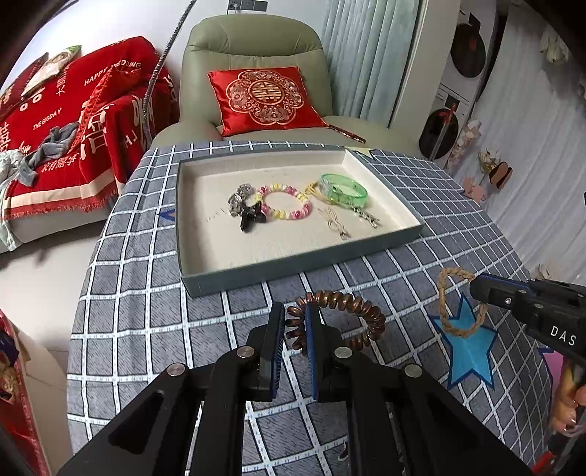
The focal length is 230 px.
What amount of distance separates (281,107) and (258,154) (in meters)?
0.572

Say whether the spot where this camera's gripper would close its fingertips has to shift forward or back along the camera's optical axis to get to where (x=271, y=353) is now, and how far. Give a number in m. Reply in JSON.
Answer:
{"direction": "back", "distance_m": 0.057}

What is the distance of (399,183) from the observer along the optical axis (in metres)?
0.400

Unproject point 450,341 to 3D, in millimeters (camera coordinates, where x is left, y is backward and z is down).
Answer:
(-171, -191, 101)

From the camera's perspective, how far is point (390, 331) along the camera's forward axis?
194 millimetres

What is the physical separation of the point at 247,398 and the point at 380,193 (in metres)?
0.338

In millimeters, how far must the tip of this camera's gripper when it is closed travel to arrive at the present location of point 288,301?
74

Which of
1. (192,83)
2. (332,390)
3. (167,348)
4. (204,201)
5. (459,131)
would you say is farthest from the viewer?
(459,131)

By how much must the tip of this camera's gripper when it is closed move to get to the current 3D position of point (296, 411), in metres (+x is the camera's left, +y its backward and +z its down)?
(-0.001, -0.009, 0.087)

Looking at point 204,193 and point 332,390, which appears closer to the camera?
point 332,390

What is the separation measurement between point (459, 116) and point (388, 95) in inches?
42.11

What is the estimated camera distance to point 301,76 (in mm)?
865

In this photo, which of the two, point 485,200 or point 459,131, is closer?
point 459,131

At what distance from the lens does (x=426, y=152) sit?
136.4 cm

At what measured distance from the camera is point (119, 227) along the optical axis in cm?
22.3

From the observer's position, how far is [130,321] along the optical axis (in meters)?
0.159

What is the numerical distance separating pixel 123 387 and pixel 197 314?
10.1 centimetres

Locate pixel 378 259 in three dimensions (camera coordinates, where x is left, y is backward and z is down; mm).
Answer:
(-98, -255, 11)

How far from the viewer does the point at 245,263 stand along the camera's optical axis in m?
0.220

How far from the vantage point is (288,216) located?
268mm

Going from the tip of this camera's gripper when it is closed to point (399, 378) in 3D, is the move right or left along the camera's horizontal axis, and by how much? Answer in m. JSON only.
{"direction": "right", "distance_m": 0.035}

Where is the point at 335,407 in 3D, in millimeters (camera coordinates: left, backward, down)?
(-31, -144, 123)

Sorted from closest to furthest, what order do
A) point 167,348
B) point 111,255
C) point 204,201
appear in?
point 167,348
point 111,255
point 204,201

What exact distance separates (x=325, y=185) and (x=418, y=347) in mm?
232

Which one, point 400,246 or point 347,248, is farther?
point 400,246

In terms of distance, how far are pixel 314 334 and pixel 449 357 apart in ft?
0.645

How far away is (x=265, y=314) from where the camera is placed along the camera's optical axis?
192 millimetres
